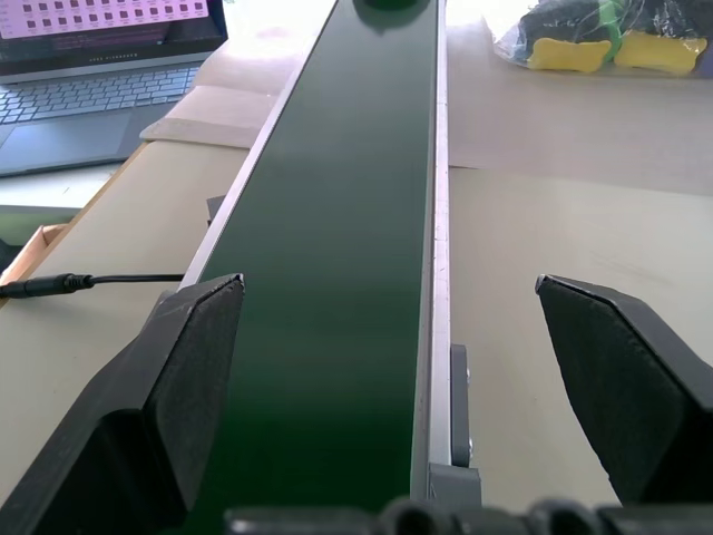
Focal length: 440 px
I need the actual distance from pixel (374, 470) to pixel (90, 295), not the on-screen one. [millimetres]
Roughly 201 mm.
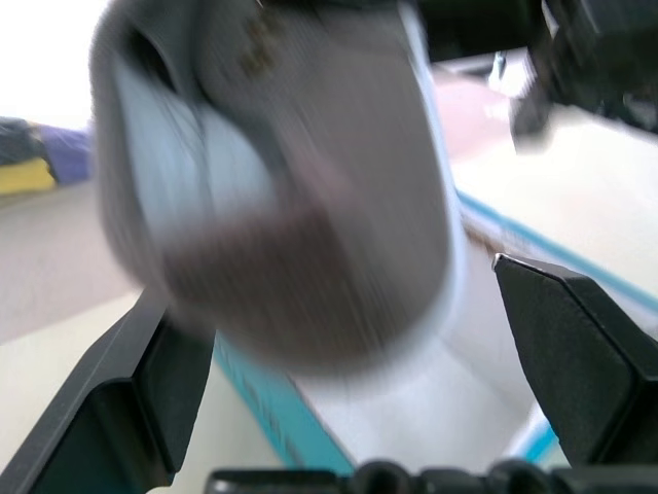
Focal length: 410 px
I need the actual distance from pixel (600, 288) to pixel (141, 382), not the on-screen one. [millimetres]
Roughly 83 mm.
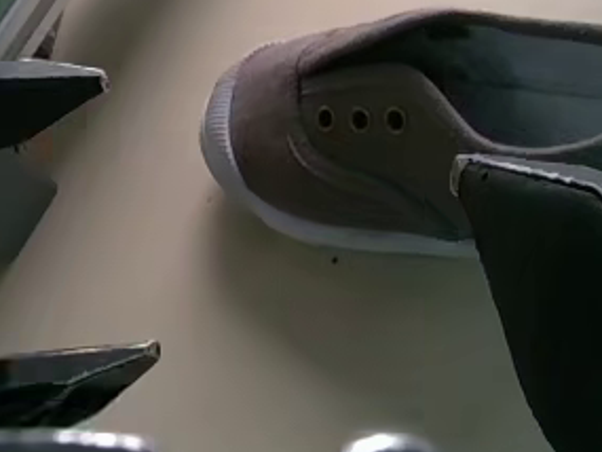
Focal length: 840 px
I need the actual distance from pixel (74, 286) to pixel (191, 260), not the on-screen one. [millimetres]
Roughly 60 mm.
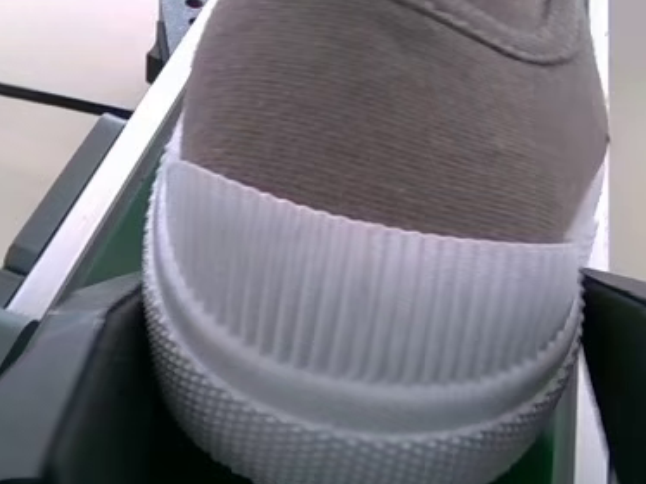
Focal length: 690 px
I need the actual distance from pixel (168, 170) to pixel (139, 63), not the on-screen one. [millimetres]
Roughly 160 mm.
